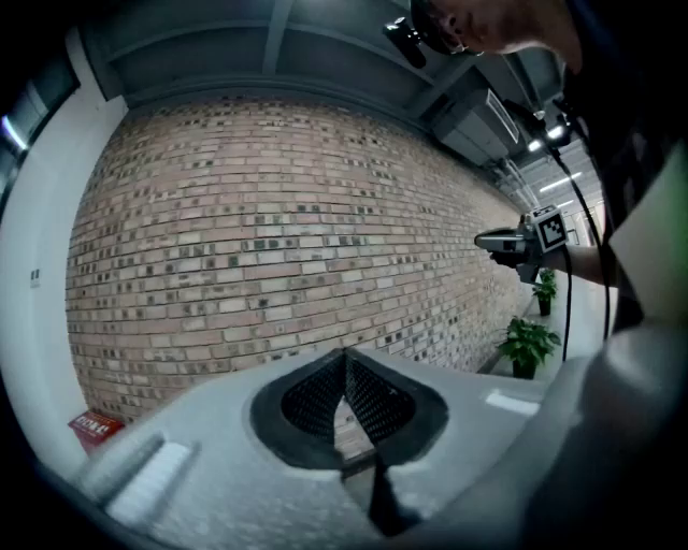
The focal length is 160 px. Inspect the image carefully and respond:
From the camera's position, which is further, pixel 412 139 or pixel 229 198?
pixel 412 139

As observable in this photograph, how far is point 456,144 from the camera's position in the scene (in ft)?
4.43

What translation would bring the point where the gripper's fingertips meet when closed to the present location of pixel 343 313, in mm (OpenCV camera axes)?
(-15, 156, 642)

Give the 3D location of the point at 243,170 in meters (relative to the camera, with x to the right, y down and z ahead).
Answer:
(-0.523, -0.511, 0.681)

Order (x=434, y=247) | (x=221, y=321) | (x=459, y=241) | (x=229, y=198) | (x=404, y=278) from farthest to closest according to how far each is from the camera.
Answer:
(x=459, y=241)
(x=434, y=247)
(x=404, y=278)
(x=229, y=198)
(x=221, y=321)

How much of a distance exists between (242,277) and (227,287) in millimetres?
75

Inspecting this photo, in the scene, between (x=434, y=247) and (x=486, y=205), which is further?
(x=486, y=205)

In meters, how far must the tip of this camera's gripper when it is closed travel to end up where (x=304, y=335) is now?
0.63

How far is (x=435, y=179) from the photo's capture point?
1.32 meters

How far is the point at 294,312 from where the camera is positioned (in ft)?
2.20

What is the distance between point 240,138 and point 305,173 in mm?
476

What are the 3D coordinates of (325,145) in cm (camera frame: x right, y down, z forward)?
(-12.8, -80.3, 90.0)

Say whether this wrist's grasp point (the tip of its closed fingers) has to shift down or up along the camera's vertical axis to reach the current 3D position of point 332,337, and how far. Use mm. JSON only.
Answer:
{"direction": "down", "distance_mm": 263}

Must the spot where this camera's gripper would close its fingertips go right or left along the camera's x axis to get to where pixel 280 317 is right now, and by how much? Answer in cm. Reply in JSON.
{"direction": "left", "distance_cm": 28.2}

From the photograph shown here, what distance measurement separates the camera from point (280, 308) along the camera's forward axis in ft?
2.13

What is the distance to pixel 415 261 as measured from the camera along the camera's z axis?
0.99 meters

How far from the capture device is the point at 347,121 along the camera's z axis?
3.406ft

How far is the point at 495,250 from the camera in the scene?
0.27 m

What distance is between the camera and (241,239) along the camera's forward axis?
2.087ft

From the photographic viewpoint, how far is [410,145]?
1293 millimetres

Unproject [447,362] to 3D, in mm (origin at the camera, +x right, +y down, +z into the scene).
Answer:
(735, 671, 954)

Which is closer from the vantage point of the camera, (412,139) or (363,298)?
(363,298)

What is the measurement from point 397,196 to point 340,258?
25.46 inches

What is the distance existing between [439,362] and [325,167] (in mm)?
1456

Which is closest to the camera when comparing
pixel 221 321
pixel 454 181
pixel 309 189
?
pixel 221 321

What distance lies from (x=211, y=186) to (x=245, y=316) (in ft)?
2.12

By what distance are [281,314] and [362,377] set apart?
0.65 meters
